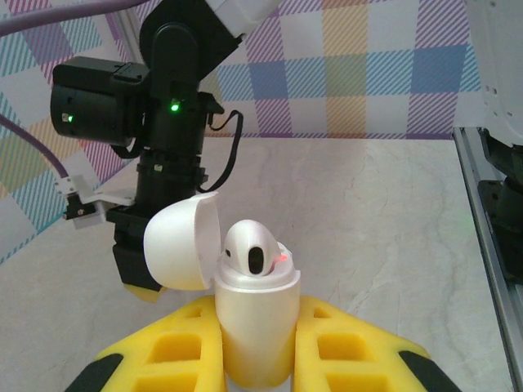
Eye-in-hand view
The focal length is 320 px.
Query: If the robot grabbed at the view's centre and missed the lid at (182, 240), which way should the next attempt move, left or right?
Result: left
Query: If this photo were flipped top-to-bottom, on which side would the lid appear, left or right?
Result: left
